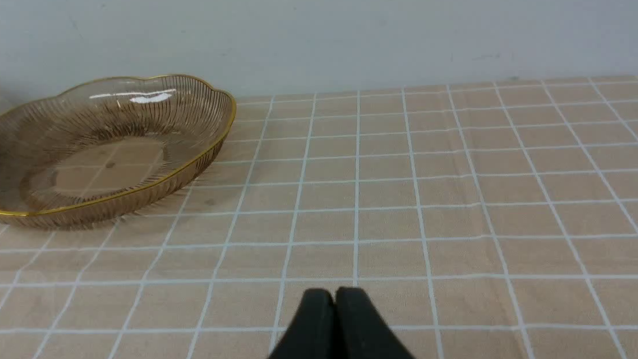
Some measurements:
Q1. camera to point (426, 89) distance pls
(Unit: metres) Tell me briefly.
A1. Approximately 0.583 m.

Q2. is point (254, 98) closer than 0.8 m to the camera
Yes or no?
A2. Yes

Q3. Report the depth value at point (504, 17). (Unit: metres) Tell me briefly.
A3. About 0.544 m from the camera.

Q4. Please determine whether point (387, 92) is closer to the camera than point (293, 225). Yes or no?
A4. No

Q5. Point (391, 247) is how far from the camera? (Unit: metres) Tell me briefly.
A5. Point (391, 247) sits about 0.373 m away.

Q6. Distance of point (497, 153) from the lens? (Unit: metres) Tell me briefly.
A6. Estimated at 0.462 m.

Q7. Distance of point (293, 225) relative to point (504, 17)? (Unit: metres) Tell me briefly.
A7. 0.324 m or so.

